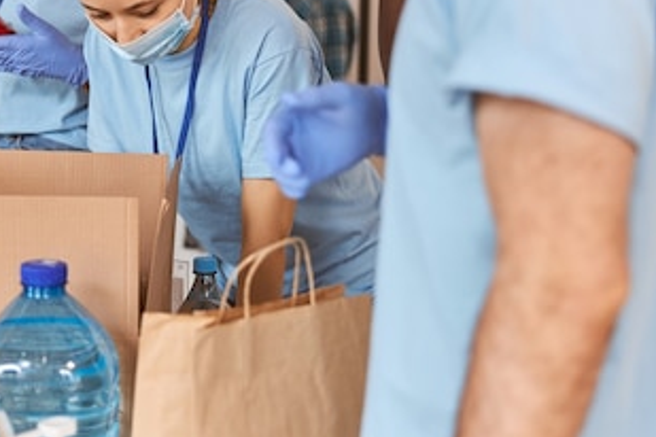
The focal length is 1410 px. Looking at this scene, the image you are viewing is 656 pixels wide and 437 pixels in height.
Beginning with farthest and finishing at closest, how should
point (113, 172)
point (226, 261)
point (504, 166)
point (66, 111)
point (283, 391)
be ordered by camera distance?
point (66, 111) > point (226, 261) > point (113, 172) > point (283, 391) > point (504, 166)

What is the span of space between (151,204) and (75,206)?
0.20m

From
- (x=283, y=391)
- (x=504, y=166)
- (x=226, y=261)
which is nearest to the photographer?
(x=504, y=166)

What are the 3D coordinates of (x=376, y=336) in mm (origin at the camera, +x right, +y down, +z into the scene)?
(32, 77, 927)

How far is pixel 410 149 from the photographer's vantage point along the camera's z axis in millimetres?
885

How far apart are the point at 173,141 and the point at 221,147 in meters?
0.07

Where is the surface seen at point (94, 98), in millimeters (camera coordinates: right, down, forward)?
(-316, -163, 1900)

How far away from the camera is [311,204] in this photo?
71.9 inches

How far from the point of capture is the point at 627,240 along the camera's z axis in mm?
808

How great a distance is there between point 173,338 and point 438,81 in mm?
407

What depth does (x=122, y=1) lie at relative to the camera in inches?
65.8

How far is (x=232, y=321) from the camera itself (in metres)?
1.19

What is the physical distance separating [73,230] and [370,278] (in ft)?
1.95

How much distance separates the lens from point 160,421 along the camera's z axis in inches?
46.8

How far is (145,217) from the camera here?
5.07 feet

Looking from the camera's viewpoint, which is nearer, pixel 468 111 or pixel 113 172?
pixel 468 111

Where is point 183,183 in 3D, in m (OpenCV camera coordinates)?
(-0.19, -0.05, 1.83)

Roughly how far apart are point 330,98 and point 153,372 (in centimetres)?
27

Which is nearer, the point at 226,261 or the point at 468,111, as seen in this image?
the point at 468,111

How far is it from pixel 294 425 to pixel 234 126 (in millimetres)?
631

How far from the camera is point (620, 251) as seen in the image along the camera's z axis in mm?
802

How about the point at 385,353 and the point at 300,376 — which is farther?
the point at 300,376

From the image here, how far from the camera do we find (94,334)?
1.32m
